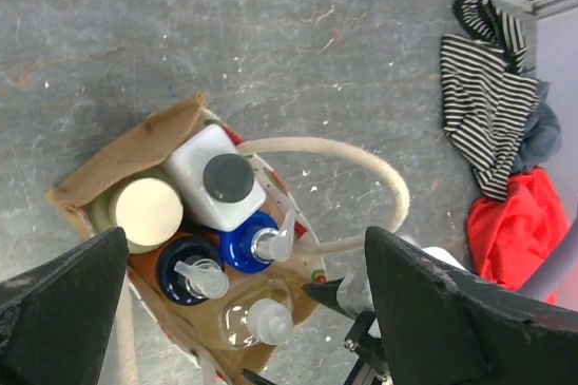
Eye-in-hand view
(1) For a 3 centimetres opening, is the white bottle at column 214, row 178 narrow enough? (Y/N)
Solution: N
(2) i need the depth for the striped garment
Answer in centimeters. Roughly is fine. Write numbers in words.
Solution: Sixty-six centimetres
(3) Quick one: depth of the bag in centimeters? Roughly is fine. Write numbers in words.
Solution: Thirty-two centimetres
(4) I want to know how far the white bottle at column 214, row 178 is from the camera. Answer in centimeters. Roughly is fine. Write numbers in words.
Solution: Twenty-eight centimetres
